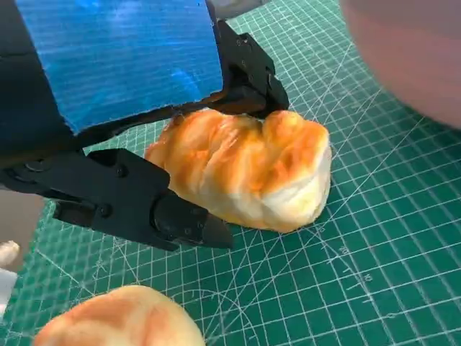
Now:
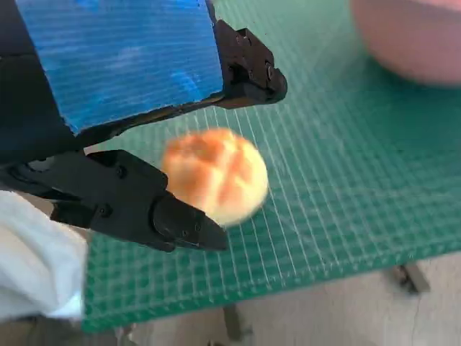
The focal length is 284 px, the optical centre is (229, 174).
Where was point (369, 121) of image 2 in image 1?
[424, 213]
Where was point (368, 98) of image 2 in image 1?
[416, 165]
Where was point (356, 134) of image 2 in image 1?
[401, 245]
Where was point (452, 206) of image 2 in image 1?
out of view
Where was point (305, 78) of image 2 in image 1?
hidden
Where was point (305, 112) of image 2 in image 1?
hidden
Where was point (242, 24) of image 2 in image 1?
hidden
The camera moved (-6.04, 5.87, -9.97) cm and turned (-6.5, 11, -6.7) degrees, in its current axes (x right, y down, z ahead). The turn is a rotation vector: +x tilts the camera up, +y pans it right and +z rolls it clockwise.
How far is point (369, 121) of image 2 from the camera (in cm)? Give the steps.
Same point in image 1: (424, 213)
Lens distortion: small
With the camera's turn undone = (424, 213) rotated by (6.5, -11, 6.7) degrees = (347, 195)
Parallax in y = 195 - 121 = 74 px
Pixels from centre = 195 - 174 = 21 px
Depth = (focal length * move down - pixels from centre * move ahead) / parallax = (284 * 5.87 - 21 * (-9.97)) / 74 = (1667.08 - (-209.37)) / 74 = 1876.45 / 74 = 25.4 cm
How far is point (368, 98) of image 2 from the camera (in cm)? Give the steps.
Same point in image 1: (416, 165)
Lens distortion: small
With the camera's turn undone = (416, 165) rotated by (6.5, -11, 6.7) degrees = (348, 152)
Parallax in y = 152 - 98 = 54 px
Pixels from centre = 152 - 174 = -22 px
Depth = (focal length * move down - pixels from centre * move ahead) / parallax = (284 * 5.87 - (-22) * (-9.97)) / 54 = (1667.08 - 219.34) / 54 = 1447.74 / 54 = 26.8 cm
